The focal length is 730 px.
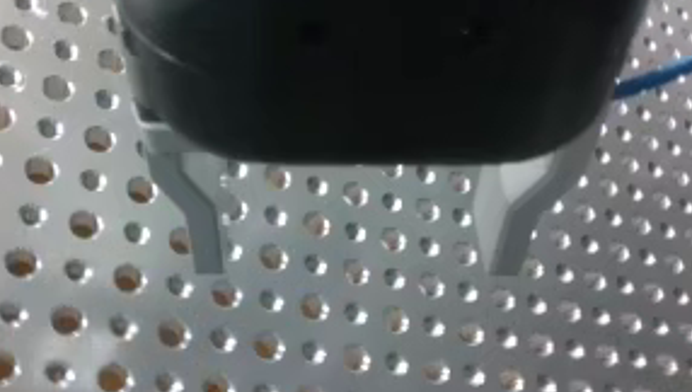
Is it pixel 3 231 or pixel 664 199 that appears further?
pixel 664 199

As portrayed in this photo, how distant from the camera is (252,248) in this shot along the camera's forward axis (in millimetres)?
226

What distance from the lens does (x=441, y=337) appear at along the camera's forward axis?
0.794ft

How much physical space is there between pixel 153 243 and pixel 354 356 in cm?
7.1

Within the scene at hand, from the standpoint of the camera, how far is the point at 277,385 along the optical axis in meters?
0.21

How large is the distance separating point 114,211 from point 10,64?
5.5cm

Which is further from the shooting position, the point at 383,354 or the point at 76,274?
the point at 383,354

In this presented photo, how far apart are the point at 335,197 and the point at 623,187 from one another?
5.24 inches

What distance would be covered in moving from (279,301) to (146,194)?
0.172ft

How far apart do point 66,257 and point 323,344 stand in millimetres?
79

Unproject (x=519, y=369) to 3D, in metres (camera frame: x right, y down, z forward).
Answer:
(0.058, 0.058, 0.250)

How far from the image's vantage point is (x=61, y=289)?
0.20 metres

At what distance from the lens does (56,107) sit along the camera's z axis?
217 mm

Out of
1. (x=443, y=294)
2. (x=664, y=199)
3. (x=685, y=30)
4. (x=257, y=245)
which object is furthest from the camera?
(x=685, y=30)

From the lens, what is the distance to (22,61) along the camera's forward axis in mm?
218

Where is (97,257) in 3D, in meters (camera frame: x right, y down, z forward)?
(-0.070, 0.017, 0.204)

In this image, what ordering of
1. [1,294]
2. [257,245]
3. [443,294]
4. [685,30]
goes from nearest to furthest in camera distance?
[1,294]
[257,245]
[443,294]
[685,30]

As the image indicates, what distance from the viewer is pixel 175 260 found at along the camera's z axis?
0.21 metres

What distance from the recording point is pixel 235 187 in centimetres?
23.2

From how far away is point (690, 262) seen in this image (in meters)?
0.31

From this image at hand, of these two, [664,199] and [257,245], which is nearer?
[257,245]

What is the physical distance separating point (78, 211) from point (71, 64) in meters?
0.05

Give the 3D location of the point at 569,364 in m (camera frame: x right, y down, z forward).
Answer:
(0.078, 0.059, 0.260)
